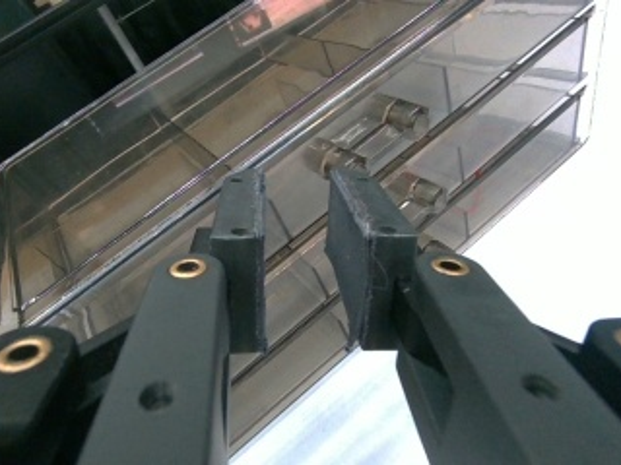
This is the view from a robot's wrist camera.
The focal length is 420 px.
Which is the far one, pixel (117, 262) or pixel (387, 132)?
Of pixel (117, 262) and pixel (387, 132), the camera is farther from pixel (387, 132).
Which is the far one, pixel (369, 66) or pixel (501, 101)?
Of pixel (369, 66) and pixel (501, 101), the camera is farther from pixel (501, 101).
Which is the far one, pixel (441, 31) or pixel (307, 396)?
Of pixel (441, 31) and pixel (307, 396), the camera is farther from pixel (307, 396).
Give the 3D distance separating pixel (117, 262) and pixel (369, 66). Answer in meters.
The segment joining pixel (117, 262) and pixel (369, 66) has a length of 0.090 meters.
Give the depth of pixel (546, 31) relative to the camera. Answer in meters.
Relative to the camera, pixel (546, 31) sits at a depth of 0.161 meters.
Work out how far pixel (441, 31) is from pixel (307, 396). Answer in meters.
In the real scene, pixel (441, 31) and pixel (307, 396) are separated by 0.140 meters, point to point.
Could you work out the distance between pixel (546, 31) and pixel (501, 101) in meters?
Going straight from pixel (546, 31) to pixel (501, 101) covers 0.029 meters.
